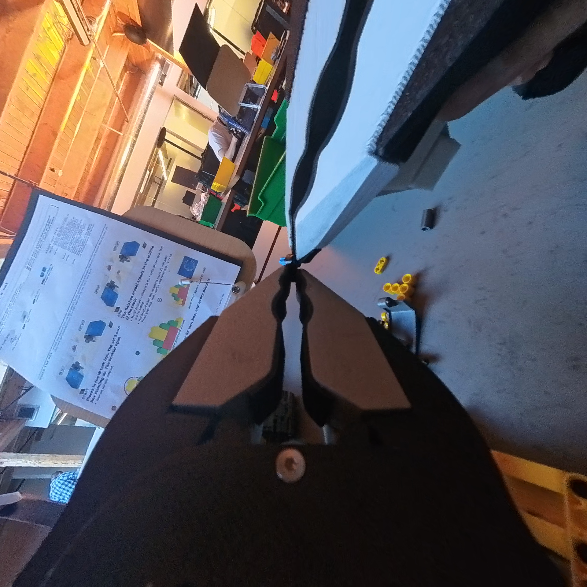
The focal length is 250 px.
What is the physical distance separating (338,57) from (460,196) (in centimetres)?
14.3

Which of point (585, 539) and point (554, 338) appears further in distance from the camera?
point (554, 338)

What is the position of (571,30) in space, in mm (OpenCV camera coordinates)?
(74, -71, 66)

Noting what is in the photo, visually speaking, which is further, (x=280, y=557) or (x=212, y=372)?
(x=212, y=372)

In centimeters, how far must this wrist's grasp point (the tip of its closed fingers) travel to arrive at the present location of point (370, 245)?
12.8

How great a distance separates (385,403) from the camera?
0.07 meters

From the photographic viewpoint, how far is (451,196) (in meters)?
0.19

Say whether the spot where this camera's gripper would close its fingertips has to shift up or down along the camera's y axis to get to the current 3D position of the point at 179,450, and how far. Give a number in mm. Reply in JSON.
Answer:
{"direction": "down", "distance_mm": 50}

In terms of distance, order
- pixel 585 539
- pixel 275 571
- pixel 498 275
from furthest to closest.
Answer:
pixel 498 275 > pixel 585 539 > pixel 275 571

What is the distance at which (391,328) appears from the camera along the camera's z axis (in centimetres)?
19.0

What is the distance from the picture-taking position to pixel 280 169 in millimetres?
266

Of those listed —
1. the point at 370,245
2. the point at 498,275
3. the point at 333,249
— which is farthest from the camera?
the point at 333,249

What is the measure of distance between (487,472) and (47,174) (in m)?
6.76

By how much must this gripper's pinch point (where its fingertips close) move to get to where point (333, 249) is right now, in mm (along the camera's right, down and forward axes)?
(50, -41, 155)

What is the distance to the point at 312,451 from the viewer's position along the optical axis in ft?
0.17

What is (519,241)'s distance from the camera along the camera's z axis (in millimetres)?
138

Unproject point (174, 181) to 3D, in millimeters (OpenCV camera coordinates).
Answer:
(-1936, -1821, 4013)

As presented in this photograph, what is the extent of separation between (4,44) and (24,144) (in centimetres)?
143.0

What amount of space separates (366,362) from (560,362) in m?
0.10

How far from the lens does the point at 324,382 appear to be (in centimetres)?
7.1

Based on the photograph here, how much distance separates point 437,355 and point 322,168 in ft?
0.44

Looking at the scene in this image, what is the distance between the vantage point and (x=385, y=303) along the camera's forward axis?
0.17m

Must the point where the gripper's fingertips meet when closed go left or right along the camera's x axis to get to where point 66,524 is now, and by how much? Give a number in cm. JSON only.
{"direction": "left", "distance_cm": 4.2}

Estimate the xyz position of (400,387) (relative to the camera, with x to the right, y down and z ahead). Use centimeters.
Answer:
(3.0, 2.6, 6.9)

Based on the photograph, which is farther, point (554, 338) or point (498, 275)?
point (498, 275)

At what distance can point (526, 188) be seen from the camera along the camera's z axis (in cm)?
14.4

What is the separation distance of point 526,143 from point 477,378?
14.6cm
